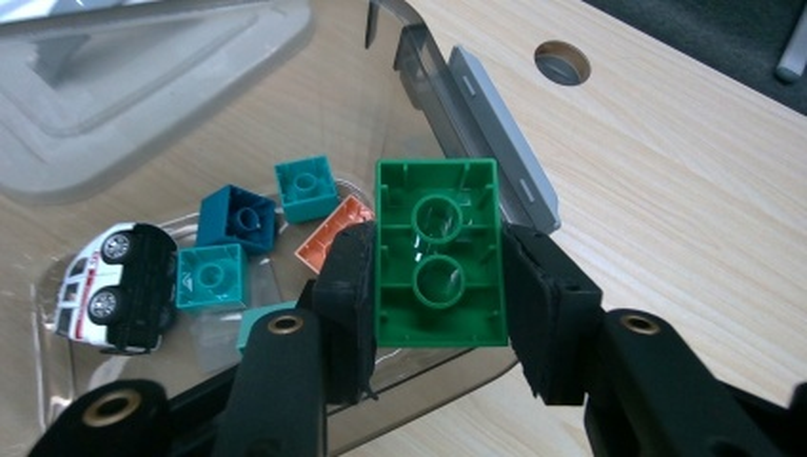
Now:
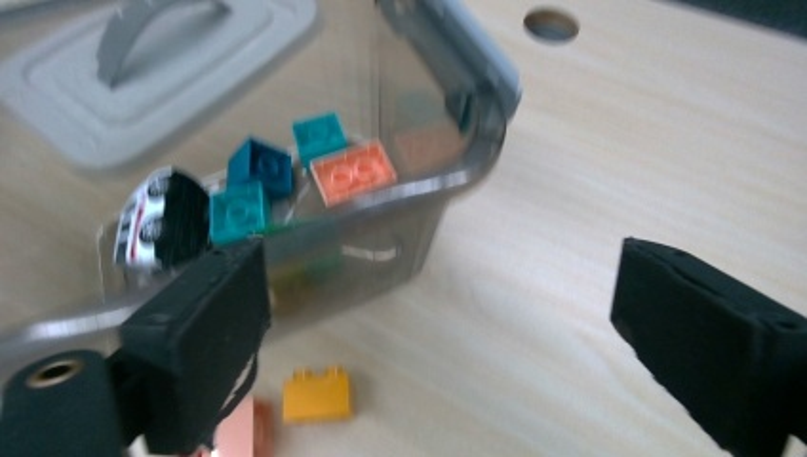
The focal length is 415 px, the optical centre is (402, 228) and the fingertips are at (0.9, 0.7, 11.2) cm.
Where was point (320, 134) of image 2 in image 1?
[307, 181]
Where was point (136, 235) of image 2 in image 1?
[84, 303]
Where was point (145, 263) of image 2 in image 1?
[94, 342]
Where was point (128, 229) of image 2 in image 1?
[75, 291]
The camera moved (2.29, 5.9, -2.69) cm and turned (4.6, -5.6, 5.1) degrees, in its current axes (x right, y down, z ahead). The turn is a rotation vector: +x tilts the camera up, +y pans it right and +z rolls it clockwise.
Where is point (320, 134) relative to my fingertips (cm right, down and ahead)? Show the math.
Same point in image 1: (307, 181)
Lens distortion: small
Without the rotation = (307, 181) rotated by (-4.6, 5.6, -5.1) degrees = (347, 222)
Parallax in y = 222 - 134 = 88 px
Pixels from centre = 222 - 228 = -6 px
Depth = (focal length × move down - pixels from centre × move ahead) / parallax = (415 × 5.9 - (-6) × (-2.69)) / 88 = (2448.5 - 16.14) / 88 = 2432.36 / 88 = 27.6 cm
Right of the camera = (x - centre x) × depth / focal length = (320 - 402) × 27.6 / 415 = -5.5 cm
Down from the camera = (y - centre y) × depth / focal length = (134 - 228) × 27.6 / 415 = -6.3 cm
From the fingertips = (right, down, depth) - fingertips = (-5.5, -6.3, 27.6) - (0.9, 0.7, 11.2) = (-6.4, -7.0, 16.4) cm
Between the fingers? no
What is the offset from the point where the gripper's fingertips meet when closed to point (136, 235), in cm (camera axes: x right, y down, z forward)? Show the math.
Same point in image 1: (84, 303)
Lens distortion: small
Without the rotation = (84, 303) rotated by (-4.6, 5.6, -5.1) degrees = (147, 357)
Parallax in y = 357 - 235 = 122 px
Pixels from centre = 357 - 228 = 129 px
Depth = (focal length × move down - pixels from centre × move ahead) / parallax = (415 × 5.9 - 129 × (-2.69)) / 122 = (2448.5 - (-347.01)) / 122 = 2795.51 / 122 = 22.9 cm
Right of the camera ≈ -14.8 cm
Down from the camera ≈ 0.4 cm
From the fingertips = (right, down, depth) - fingertips = (-14.8, 0.4, 22.9) - (0.9, 0.7, 11.2) = (-15.7, -0.3, 11.7) cm
Between the fingers? no
